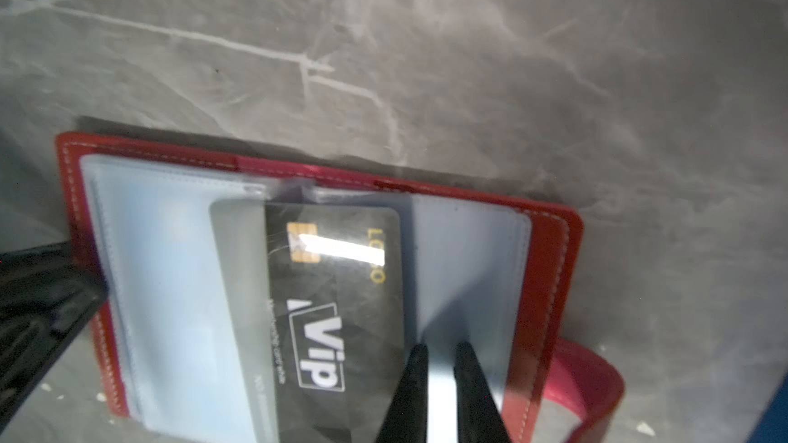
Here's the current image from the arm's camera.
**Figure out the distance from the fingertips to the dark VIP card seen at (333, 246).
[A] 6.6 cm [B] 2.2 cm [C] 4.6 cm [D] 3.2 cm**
C

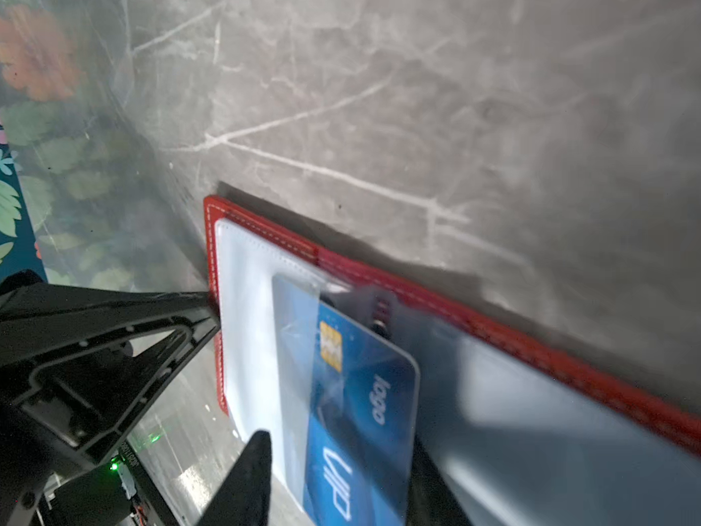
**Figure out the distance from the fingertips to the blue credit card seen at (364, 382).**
2.5 cm

